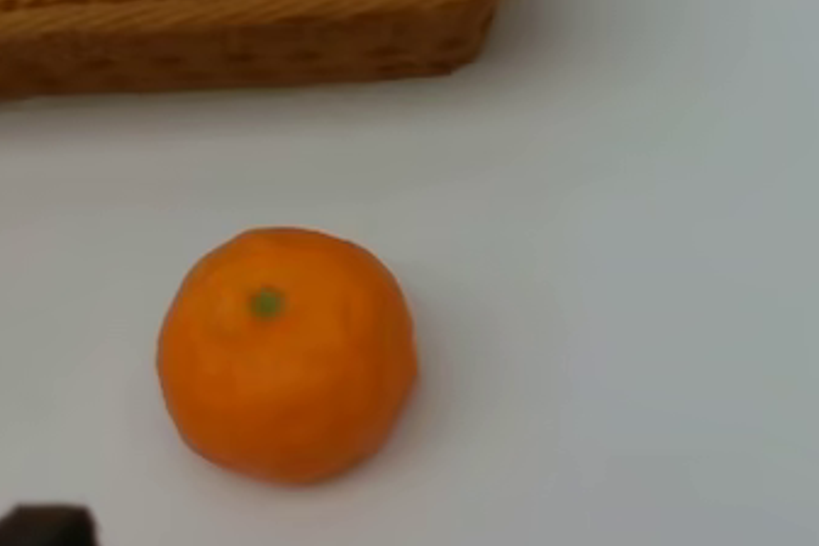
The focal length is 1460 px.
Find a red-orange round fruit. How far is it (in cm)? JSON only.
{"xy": [283, 344], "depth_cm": 41.3}
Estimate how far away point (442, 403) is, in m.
0.454
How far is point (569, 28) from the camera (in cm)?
57.4
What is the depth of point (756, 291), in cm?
47.9
